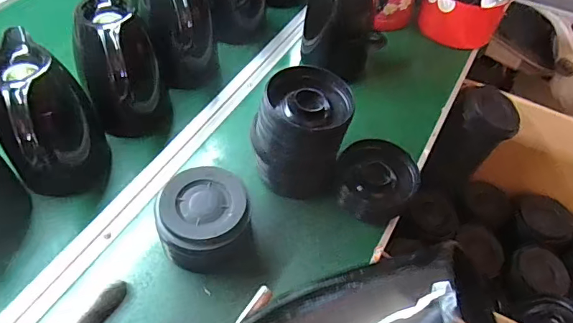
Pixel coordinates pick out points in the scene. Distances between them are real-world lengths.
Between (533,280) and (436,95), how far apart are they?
46.2 cm

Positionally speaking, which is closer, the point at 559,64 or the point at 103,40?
the point at 103,40

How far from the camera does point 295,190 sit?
0.670m

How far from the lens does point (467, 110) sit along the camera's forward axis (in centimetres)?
86.4

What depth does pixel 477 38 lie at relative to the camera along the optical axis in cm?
93.0

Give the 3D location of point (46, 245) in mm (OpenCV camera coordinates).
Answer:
(-336, 118, 631)

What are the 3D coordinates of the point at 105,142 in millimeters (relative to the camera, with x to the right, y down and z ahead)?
(-280, -29, 697)

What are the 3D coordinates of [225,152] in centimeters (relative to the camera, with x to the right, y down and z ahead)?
(-9.9, -1.5, 73.2)

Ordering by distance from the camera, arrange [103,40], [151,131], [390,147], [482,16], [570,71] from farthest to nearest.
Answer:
1. [570,71]
2. [482,16]
3. [151,131]
4. [390,147]
5. [103,40]

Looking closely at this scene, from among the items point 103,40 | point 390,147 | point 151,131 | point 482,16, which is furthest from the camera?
point 482,16

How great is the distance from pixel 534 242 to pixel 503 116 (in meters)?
0.298

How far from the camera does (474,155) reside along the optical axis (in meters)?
0.919

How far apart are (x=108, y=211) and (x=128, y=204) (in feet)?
0.091

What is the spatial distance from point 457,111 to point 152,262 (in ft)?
2.034

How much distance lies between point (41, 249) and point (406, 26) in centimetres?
84.4

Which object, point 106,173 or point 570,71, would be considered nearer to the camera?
point 106,173

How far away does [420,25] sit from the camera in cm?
99.6

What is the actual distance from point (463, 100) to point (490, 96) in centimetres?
7.2

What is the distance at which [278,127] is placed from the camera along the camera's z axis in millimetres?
595

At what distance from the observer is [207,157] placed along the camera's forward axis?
721 millimetres

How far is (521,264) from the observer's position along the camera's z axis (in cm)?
96.3

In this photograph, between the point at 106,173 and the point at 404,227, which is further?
the point at 404,227

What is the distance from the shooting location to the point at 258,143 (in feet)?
2.079
